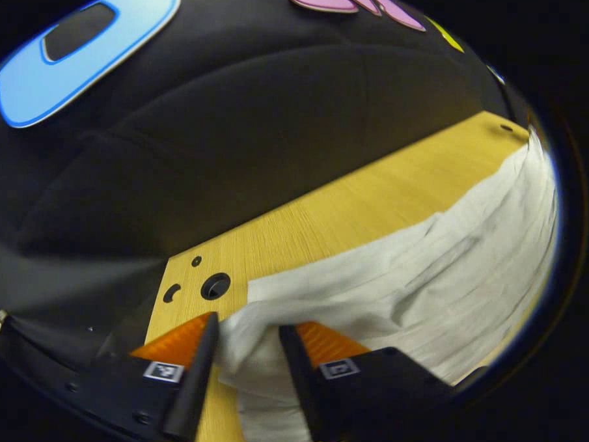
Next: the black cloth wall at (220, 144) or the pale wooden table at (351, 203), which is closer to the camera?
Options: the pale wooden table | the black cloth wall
the black cloth wall
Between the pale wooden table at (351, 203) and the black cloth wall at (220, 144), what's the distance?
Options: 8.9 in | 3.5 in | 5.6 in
8.9 in
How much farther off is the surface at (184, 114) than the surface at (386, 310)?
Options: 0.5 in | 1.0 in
1.0 in
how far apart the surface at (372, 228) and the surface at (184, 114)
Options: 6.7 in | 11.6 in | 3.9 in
11.6 in
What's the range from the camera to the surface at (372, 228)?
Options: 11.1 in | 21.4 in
11.1 in
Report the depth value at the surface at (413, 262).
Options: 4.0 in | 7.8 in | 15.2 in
7.8 in
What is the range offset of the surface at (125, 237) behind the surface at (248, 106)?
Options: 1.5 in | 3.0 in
3.0 in
